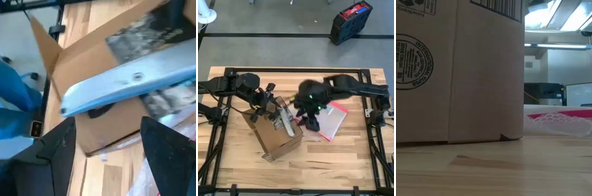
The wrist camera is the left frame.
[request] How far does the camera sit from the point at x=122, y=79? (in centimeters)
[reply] 14.9cm.
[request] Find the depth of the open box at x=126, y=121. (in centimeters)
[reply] 16.3cm.
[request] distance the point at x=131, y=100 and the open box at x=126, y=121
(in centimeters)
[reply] 2.0cm.
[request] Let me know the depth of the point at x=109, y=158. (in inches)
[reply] 16.6in.
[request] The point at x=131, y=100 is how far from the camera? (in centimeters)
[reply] 16.4cm.
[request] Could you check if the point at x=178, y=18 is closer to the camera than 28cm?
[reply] Yes.
